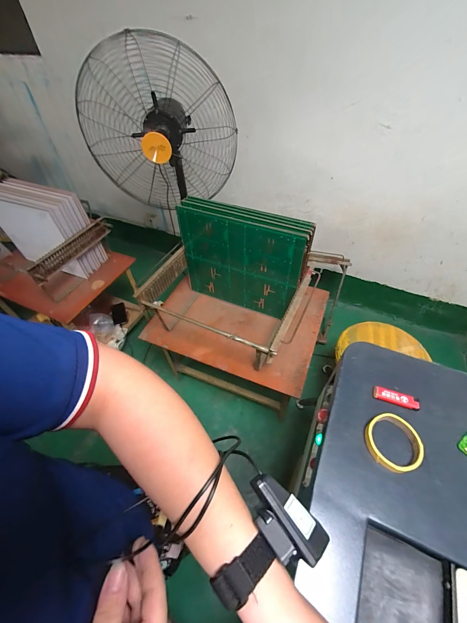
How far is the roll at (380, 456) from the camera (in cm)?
47.1
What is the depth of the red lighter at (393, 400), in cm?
52.6
